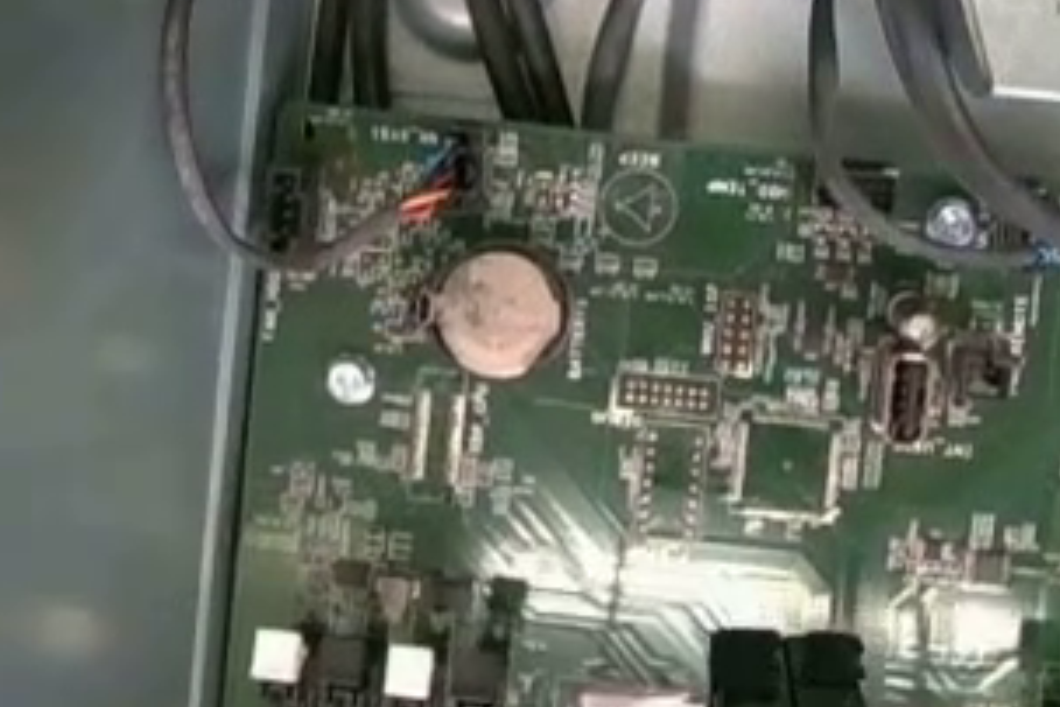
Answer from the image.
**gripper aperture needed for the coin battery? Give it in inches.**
about 0.8 inches

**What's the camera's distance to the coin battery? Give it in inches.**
about 8.7 inches

